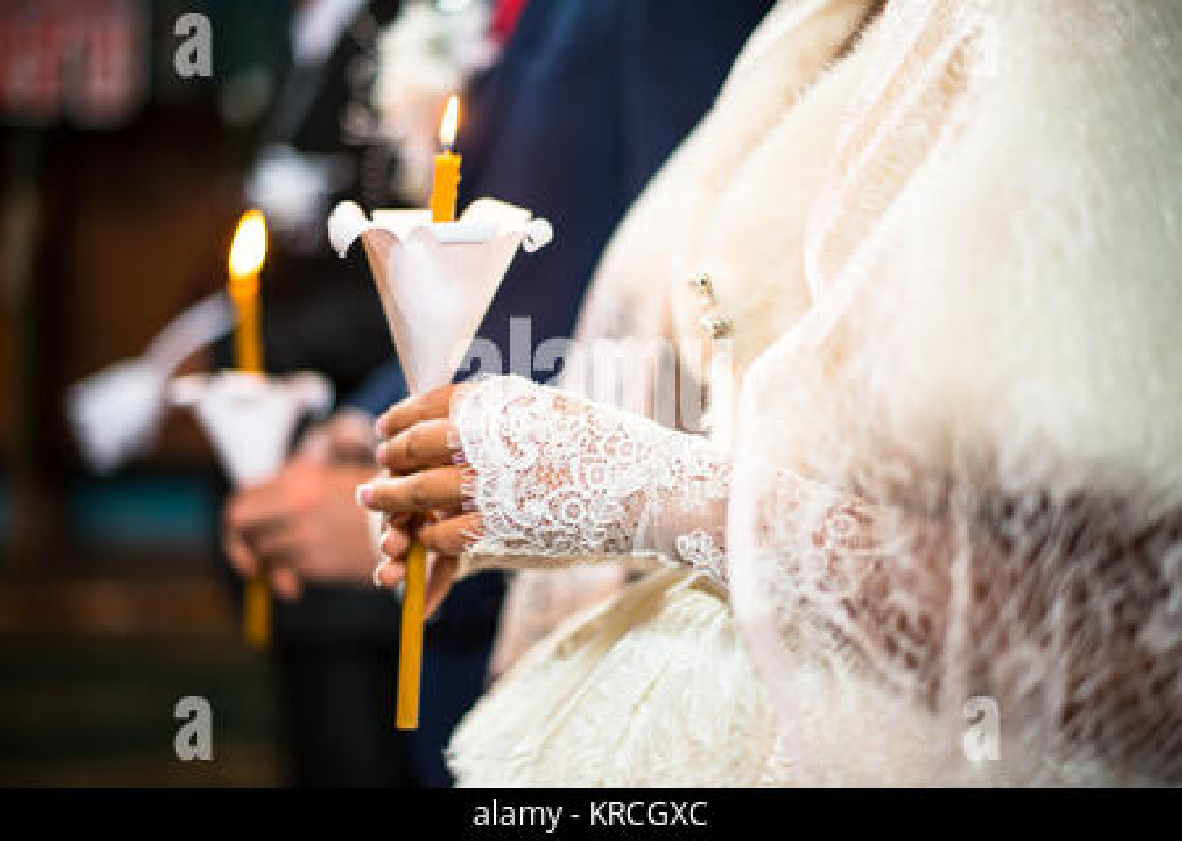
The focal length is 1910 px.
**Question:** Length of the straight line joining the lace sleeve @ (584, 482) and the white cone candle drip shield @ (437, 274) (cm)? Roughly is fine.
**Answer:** Roughly 12 centimetres.

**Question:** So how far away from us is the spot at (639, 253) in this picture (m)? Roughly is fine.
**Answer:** It's 1.10 metres away.

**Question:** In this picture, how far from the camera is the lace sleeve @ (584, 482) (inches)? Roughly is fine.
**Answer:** 35 inches.

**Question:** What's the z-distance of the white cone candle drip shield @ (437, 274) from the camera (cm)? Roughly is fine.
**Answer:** That's 87 centimetres.

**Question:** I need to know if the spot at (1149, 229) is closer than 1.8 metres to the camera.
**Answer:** yes

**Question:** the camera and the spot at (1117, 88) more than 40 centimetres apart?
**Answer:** yes

